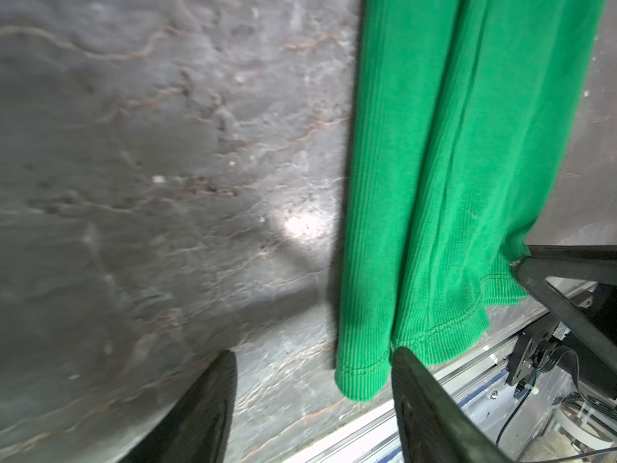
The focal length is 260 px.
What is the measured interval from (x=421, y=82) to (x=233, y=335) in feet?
0.349

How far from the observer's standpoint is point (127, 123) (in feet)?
0.200

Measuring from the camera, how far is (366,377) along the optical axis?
12.0 cm

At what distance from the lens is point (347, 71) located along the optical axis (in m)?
0.081

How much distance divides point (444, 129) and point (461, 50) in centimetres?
2.5

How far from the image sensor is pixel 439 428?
0.061m

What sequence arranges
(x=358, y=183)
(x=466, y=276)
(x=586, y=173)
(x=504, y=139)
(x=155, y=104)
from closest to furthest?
(x=155, y=104)
(x=358, y=183)
(x=504, y=139)
(x=466, y=276)
(x=586, y=173)

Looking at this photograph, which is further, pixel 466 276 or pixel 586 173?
pixel 586 173

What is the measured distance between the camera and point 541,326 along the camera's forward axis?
0.864ft

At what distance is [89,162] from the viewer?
0.198 ft

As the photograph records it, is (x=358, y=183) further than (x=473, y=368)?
No

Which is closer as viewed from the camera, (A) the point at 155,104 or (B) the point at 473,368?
(A) the point at 155,104

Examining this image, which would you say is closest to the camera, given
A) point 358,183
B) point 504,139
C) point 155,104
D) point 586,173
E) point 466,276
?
point 155,104

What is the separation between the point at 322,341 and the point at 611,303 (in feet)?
0.496

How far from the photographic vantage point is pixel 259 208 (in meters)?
0.083

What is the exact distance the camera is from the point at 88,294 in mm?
70

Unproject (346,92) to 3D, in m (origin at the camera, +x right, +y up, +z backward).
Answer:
(0.013, 0.042, -0.083)

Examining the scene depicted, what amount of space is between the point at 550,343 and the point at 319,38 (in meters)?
0.375

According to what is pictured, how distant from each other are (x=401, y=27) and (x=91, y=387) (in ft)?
0.451

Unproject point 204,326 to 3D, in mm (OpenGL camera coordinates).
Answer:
(-35, -30, -89)

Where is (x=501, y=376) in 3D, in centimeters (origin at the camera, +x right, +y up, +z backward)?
(19.8, -13.9, -26.6)

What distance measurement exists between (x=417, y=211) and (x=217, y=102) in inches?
3.24

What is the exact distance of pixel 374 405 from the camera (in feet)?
0.537
